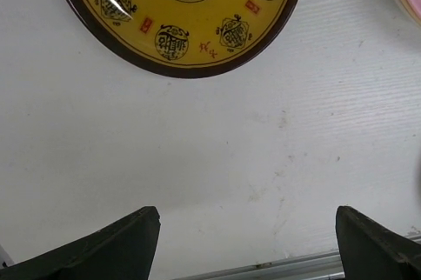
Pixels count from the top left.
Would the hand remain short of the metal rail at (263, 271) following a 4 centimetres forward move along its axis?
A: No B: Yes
B: Yes

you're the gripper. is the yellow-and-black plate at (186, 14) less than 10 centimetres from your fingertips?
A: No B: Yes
A: No

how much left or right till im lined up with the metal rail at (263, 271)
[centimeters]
1.2 centimetres right

